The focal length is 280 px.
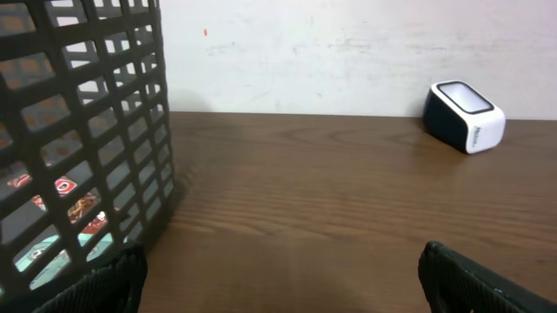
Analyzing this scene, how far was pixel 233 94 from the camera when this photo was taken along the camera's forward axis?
0.611m

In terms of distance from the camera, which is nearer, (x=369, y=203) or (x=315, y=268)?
(x=315, y=268)

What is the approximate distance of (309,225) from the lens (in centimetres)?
33.3

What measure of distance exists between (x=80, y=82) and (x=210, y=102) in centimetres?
45.8

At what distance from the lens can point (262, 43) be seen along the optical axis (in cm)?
55.3

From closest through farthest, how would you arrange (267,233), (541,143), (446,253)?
1. (446,253)
2. (267,233)
3. (541,143)

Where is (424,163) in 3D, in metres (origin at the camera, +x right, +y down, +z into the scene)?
(0.226, 0.011, 0.444)

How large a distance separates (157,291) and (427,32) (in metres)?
0.583

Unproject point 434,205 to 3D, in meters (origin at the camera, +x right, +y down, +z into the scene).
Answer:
(0.197, 0.063, 0.361)

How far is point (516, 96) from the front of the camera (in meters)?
0.560

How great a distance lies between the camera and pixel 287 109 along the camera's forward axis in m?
0.617

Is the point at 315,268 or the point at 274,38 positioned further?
the point at 274,38

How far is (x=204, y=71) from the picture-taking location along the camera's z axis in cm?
59.3

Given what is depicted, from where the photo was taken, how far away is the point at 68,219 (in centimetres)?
17.9

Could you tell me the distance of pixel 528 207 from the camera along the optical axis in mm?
355

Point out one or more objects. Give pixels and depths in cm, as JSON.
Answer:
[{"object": "white scanner", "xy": [465, 116], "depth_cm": 44.6}, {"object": "basket", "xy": [86, 138], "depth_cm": 18.6}, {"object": "pale wall", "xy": [347, 52], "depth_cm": 54.7}]

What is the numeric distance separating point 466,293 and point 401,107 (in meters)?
0.575

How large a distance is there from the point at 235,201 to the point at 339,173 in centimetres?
16.0
